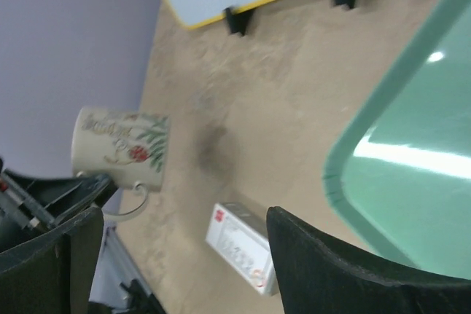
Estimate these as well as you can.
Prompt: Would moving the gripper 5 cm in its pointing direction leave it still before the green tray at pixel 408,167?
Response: yes

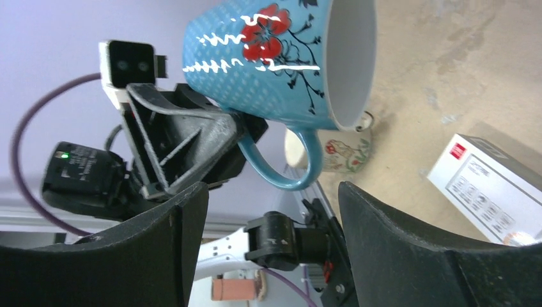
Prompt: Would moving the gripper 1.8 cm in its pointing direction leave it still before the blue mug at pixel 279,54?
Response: yes

